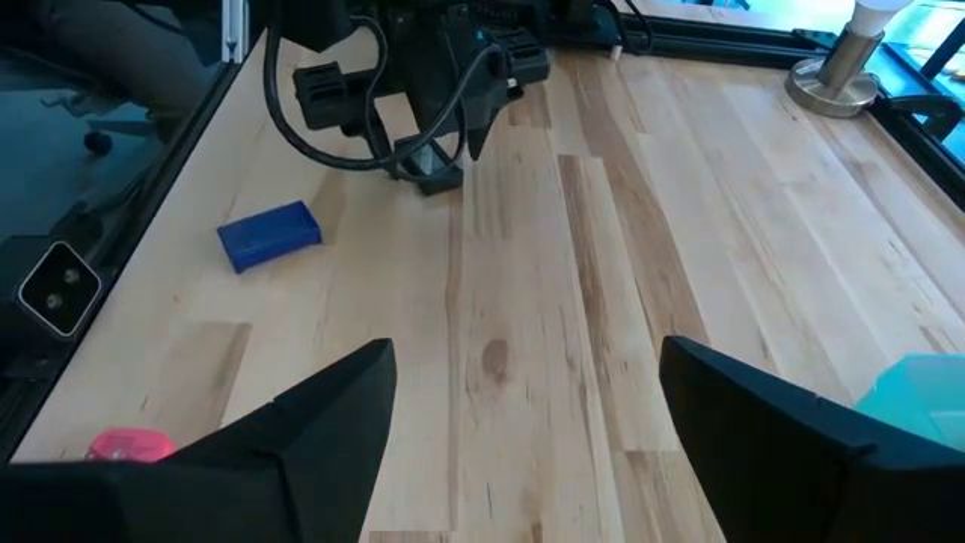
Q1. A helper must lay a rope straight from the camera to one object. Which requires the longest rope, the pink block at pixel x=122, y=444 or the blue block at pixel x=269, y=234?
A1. The blue block.

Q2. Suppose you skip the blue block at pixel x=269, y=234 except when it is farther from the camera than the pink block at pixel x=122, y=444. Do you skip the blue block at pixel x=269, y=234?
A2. No.

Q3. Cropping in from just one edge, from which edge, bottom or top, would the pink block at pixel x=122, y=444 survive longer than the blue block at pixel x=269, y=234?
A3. Top.

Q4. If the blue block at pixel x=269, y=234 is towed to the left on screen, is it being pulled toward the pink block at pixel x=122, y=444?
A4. Yes.

